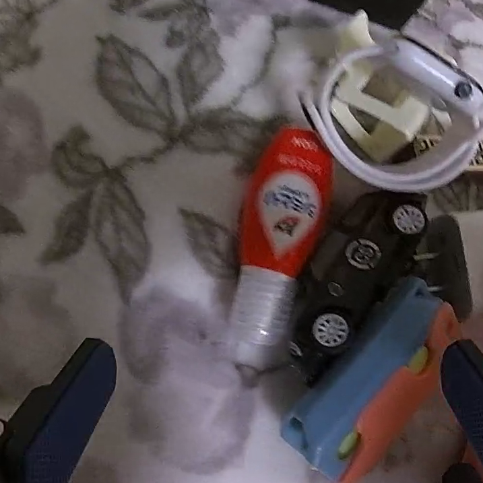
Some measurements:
Looking at this image, is the black toy car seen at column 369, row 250 narrow enough for a gripper whose fingers open to 5.4 centimeters?
A. Yes
B. No
A. Yes
Which way, left or right, should the orange glue tube be dragged across the image to reach the black toy car?
A. right
B. left
A. right
